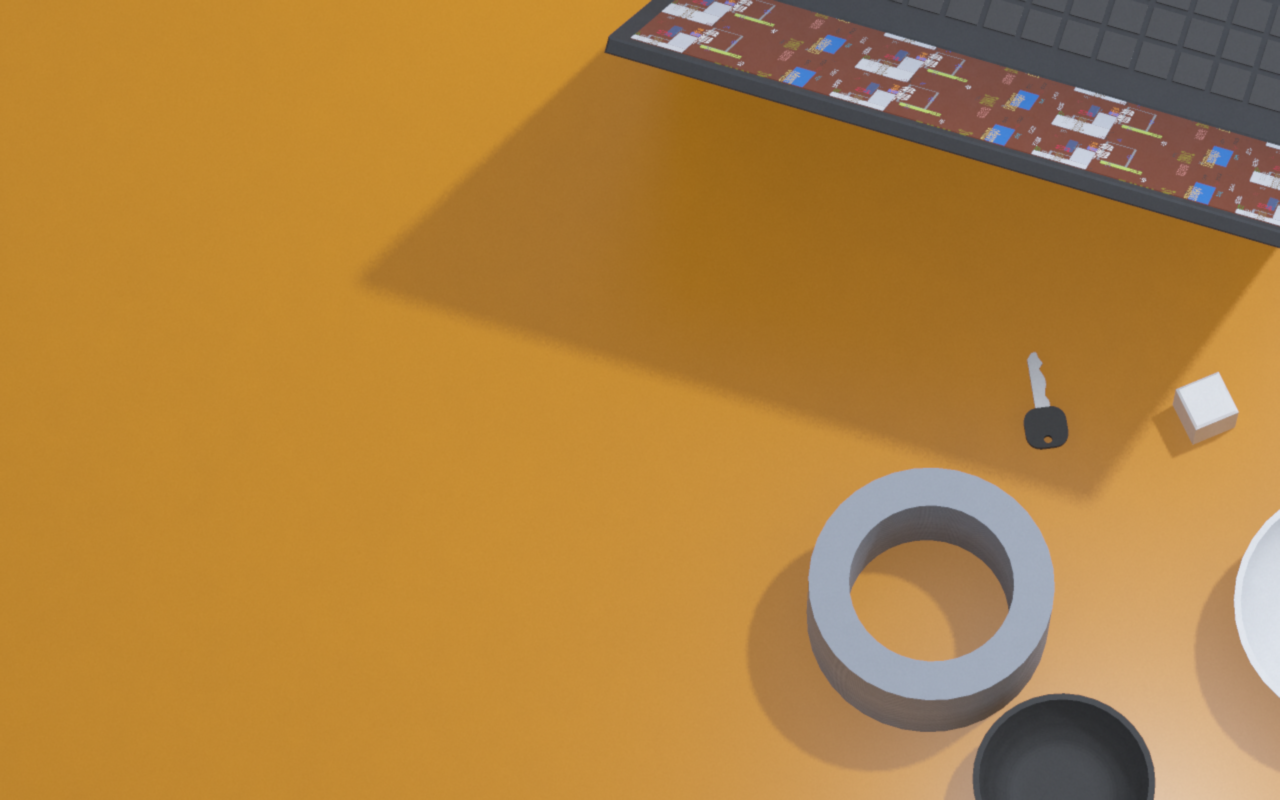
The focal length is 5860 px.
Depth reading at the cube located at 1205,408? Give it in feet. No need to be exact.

9

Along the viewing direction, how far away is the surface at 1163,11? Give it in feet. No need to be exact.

9

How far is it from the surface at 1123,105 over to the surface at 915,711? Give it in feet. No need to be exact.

1

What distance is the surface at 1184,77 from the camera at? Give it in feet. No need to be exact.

9

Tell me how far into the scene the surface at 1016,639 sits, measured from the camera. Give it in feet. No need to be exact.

9

